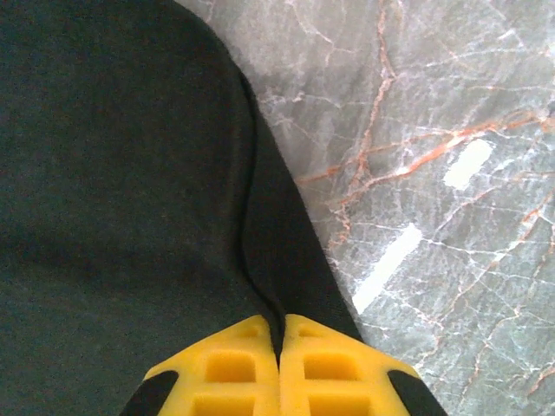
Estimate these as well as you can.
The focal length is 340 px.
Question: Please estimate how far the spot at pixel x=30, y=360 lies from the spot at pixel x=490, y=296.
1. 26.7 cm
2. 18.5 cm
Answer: 2

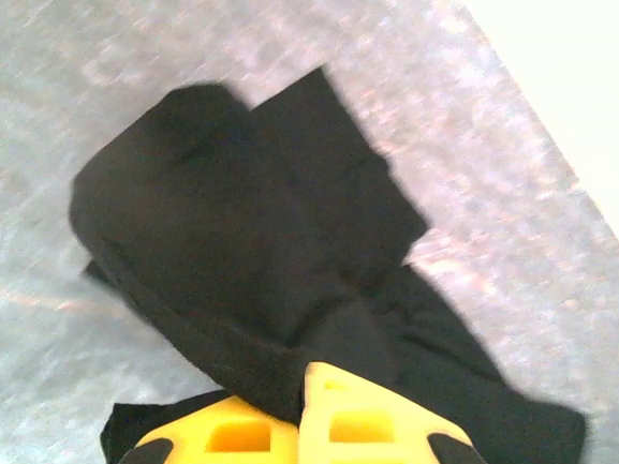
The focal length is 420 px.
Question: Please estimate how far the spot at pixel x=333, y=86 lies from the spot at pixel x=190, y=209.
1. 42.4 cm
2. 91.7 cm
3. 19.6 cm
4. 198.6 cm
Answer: 3

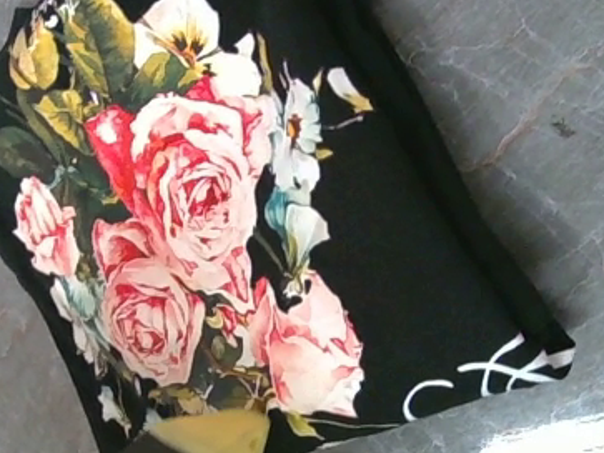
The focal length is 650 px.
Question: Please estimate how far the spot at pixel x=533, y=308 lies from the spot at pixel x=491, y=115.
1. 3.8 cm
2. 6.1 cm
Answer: 2

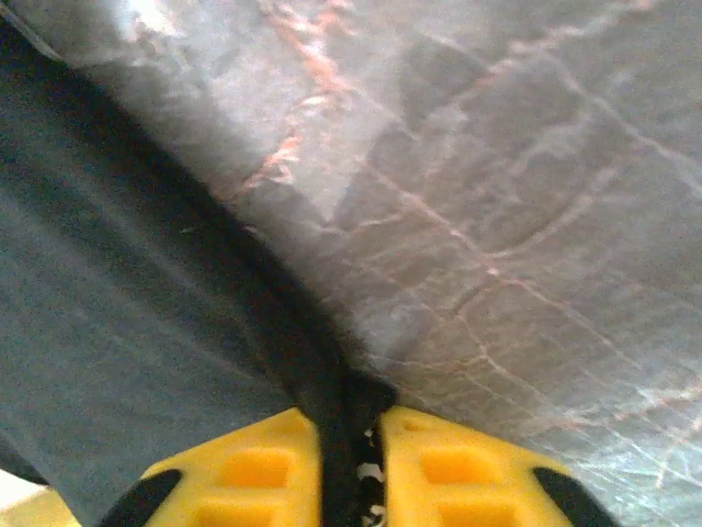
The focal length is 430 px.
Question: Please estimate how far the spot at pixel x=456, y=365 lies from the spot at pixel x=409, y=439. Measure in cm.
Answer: 1.5 cm

